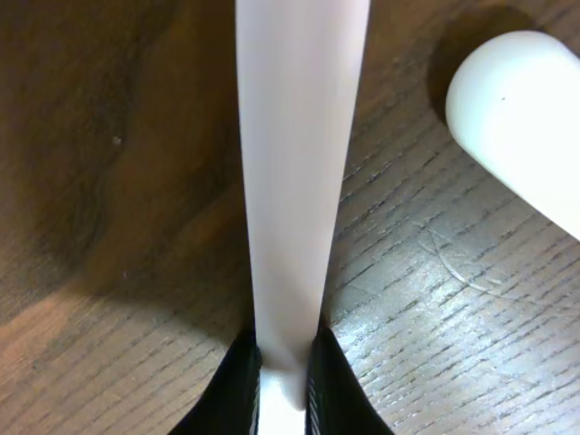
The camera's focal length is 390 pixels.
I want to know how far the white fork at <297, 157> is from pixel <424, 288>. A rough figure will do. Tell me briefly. The distance is about 4 centimeters.
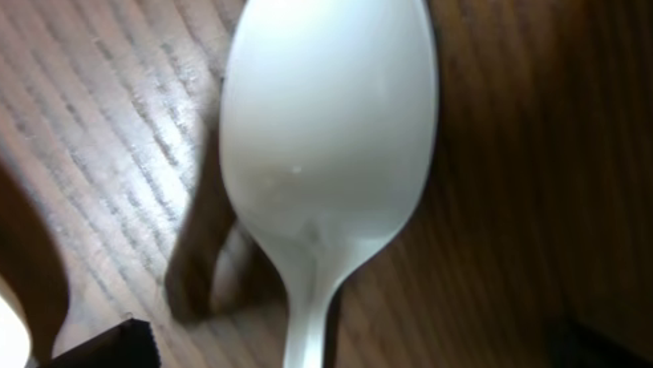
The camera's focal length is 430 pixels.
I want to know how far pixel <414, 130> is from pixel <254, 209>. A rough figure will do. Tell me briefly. The distance is about 4 centimeters.
